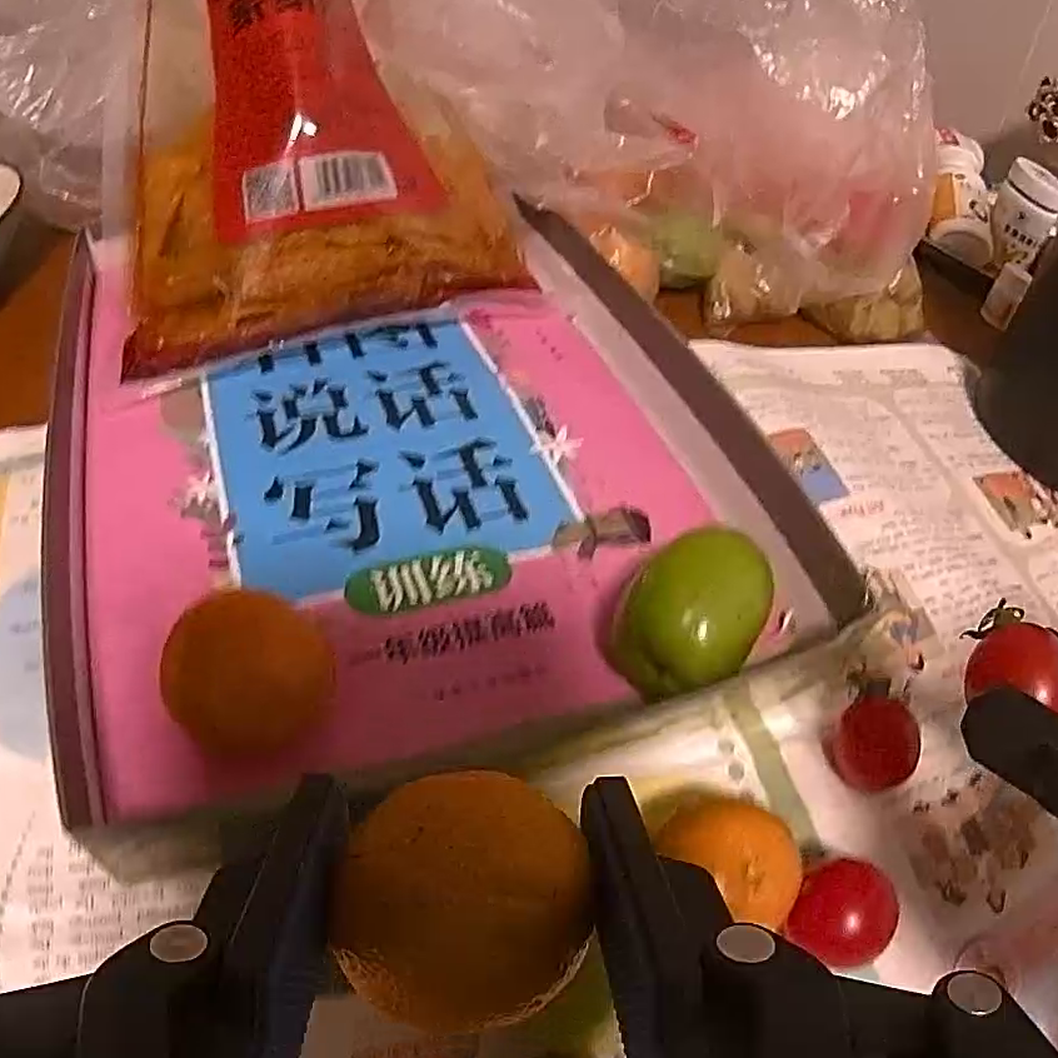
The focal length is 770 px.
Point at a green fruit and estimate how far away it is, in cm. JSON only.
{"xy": [694, 609], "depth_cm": 19.0}
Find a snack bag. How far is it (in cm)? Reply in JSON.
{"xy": [307, 144], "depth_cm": 25.6}
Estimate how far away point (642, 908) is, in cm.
8.6
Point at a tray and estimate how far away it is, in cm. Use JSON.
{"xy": [750, 444], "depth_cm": 25.2}
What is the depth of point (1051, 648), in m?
0.136
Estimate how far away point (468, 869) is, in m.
0.095
